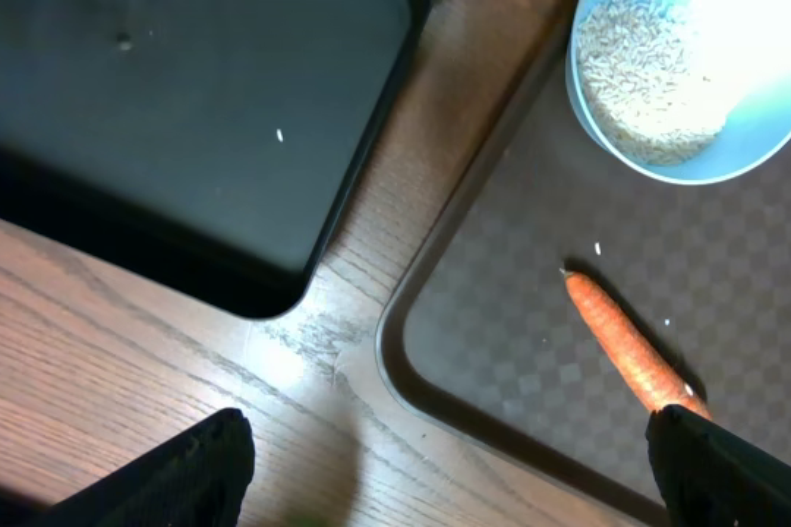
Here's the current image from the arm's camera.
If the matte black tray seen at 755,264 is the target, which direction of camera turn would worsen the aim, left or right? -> Left.
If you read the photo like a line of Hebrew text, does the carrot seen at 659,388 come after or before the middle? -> Before.
